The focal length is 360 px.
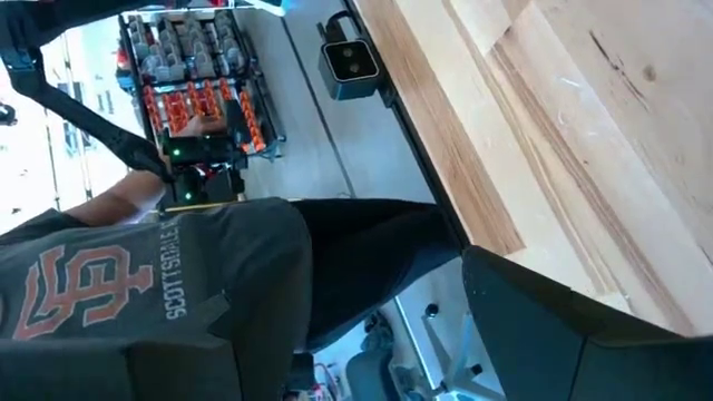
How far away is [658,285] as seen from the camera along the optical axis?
16.9 cm

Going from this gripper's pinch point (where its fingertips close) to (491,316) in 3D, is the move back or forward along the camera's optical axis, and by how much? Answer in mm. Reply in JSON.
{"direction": "back", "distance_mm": 21}

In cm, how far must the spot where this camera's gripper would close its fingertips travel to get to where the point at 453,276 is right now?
162.6

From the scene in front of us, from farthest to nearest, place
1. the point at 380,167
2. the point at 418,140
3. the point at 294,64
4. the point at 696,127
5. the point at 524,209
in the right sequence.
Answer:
the point at 294,64, the point at 380,167, the point at 418,140, the point at 524,209, the point at 696,127

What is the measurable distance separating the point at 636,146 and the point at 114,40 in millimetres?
4980

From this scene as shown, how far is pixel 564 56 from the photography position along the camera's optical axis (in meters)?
0.184

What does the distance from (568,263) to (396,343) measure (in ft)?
7.518

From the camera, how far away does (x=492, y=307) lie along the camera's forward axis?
8.8cm

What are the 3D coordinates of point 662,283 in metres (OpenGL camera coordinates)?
(0.145, -0.038, -0.167)

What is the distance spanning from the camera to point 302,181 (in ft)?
11.138

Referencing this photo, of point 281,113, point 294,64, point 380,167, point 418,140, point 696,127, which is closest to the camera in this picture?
point 696,127

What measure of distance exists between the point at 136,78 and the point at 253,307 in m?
4.300

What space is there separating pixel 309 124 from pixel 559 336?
291.4 cm

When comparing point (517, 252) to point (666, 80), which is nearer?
point (666, 80)

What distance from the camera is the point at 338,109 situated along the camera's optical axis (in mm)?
2312

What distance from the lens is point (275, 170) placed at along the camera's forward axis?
3.907m

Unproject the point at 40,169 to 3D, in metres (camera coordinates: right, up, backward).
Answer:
(-3.571, 0.365, -4.054)

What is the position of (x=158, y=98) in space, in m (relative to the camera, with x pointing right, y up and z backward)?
(-1.977, 1.046, -3.617)

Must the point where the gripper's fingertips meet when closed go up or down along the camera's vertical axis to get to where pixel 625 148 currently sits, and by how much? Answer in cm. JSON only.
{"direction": "up", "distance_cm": 4.4}

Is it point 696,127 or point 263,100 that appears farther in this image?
point 263,100

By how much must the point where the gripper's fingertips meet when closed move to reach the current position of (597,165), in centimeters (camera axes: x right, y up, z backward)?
(11.3, 3.7, -7.2)

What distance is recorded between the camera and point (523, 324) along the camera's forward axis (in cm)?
7.5

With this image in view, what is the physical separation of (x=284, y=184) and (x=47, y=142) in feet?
9.370

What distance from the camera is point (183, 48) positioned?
3654 mm

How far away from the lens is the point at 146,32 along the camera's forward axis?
361.8cm

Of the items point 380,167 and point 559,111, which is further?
point 380,167

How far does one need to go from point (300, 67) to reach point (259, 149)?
1096mm
